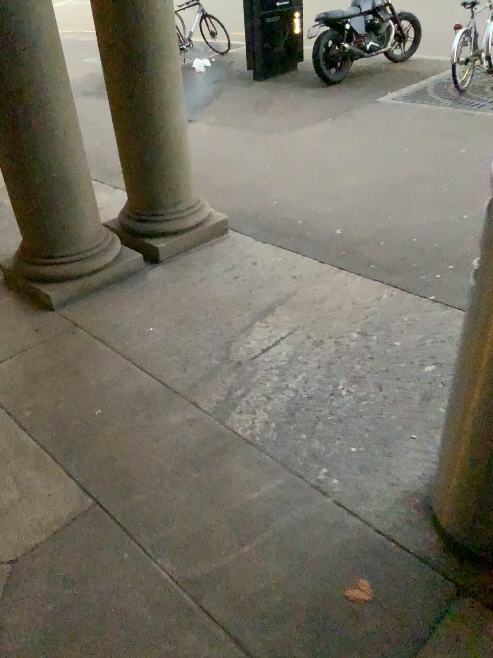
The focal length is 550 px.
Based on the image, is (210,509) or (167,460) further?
(167,460)

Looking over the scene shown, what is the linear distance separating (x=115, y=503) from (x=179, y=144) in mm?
2123

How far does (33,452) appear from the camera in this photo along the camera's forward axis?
196 centimetres

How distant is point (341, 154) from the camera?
4840 mm

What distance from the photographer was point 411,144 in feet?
16.4

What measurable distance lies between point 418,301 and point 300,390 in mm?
923

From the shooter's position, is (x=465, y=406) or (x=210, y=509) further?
(x=210, y=509)

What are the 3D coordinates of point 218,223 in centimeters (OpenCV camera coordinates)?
(-17, -62, 345)

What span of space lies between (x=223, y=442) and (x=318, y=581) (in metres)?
0.61

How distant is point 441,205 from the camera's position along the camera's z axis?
12.2 ft

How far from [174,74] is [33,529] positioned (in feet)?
7.76

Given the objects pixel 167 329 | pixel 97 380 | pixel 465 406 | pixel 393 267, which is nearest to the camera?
pixel 465 406

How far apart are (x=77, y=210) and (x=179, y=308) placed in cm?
72

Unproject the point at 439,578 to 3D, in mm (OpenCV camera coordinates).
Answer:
(526, 696, 1484)

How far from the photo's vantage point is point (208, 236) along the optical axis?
3418 mm

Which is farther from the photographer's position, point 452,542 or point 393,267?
point 393,267

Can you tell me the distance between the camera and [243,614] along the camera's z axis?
1.43 meters

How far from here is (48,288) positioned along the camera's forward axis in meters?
2.80

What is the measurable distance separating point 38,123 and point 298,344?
1565mm

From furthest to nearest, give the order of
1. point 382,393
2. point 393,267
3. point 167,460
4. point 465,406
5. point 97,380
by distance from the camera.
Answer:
1. point 393,267
2. point 97,380
3. point 382,393
4. point 167,460
5. point 465,406

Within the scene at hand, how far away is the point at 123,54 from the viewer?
2762mm

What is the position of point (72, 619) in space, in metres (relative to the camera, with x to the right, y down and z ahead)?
(-0.46, 0.79, 1.44)

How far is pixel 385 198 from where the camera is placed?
3.89 metres
